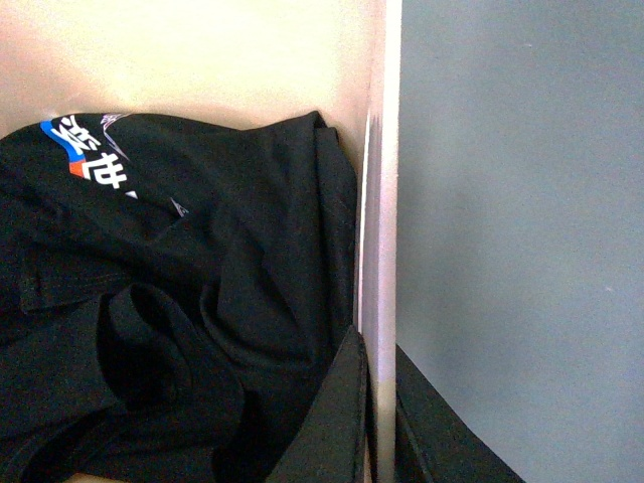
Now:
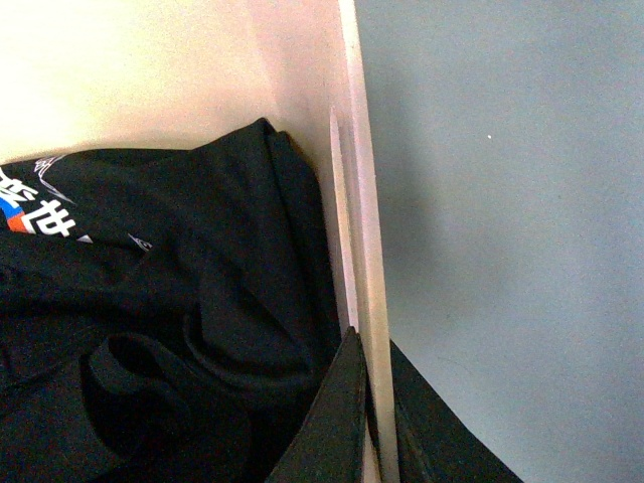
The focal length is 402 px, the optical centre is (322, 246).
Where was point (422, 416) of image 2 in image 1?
on the gripper
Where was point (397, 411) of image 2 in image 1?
on the gripper
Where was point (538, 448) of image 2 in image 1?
out of view
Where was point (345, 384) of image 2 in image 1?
on the gripper
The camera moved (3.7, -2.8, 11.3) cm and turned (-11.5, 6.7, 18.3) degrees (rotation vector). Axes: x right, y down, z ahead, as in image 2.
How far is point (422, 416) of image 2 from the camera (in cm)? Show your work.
In image 1: it moves with the camera, so can't triangulate
Depth by eye ≈ 6.9 cm
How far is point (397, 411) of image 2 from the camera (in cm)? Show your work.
In image 1: it moves with the camera, so can't triangulate
Depth by eye ≈ 7.2 cm
